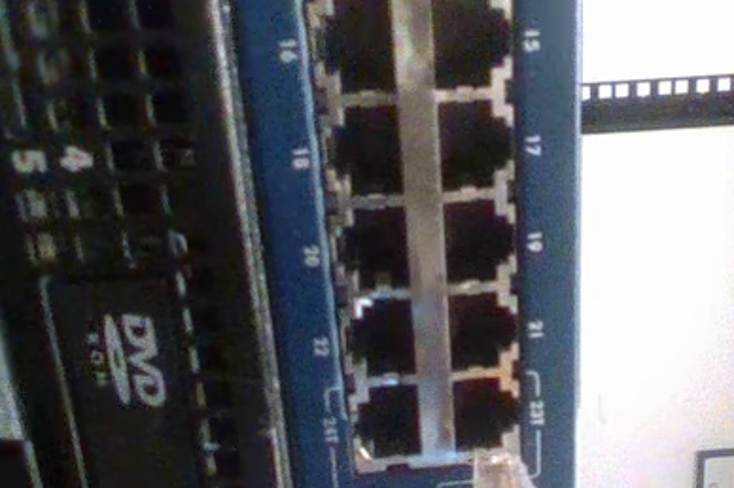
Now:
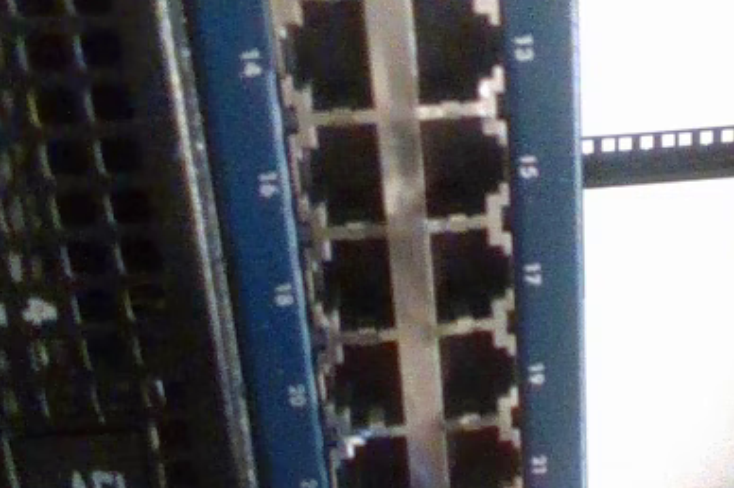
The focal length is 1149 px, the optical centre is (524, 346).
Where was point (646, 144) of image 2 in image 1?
[642, 91]
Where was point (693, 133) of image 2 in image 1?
[690, 81]
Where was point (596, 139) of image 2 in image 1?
[593, 85]
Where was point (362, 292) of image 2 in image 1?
[371, 159]
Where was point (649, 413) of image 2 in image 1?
[641, 369]
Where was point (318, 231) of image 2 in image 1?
[333, 98]
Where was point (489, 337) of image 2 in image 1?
[490, 205]
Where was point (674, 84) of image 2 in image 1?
[673, 39]
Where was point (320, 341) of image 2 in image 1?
[332, 204]
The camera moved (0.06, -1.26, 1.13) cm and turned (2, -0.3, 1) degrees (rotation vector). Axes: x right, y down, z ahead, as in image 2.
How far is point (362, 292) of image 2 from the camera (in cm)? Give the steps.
Same point in image 1: (371, 159)
Lens distortion: small
Without the rotation = (371, 159) rotated by (-2, 0.3, -1) degrees = (375, 203)
Parallax in y = 203 − 292 = -89 px
Pixels from centre = 203 − 346 = -143 px
Depth = (focal length × move down − pixels from centre × move ahead) ÷ parallax = (1149 × (-1.26) − (-143) × 1.13) ÷ (-89) = (-1447.74 − (-161.59)) ÷ (-89) = -1286.15 ÷ (-89) = 14.5 cm
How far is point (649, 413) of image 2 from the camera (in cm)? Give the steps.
Same point in image 1: (641, 369)
Lens distortion: small
Without the rotation = (641, 369) rotated by (-2, 0.3, -1) degrees = (648, 407)
Parallax in y = 407 − 413 = -6 px, too small to triangulate
Depth ≈ 305.6 cm
